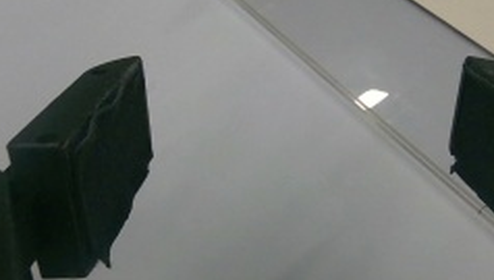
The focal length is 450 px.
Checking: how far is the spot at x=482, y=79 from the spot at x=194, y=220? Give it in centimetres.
10.1

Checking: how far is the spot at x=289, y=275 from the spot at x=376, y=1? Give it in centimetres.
14.5

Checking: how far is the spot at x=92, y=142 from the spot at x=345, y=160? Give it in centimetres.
10.9

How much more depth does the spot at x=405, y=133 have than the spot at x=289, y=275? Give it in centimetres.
2.9

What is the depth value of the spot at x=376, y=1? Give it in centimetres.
21.9

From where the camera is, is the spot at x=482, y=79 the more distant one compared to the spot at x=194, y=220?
no

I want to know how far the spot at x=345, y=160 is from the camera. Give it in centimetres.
16.6

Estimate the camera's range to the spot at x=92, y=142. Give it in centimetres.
7.8

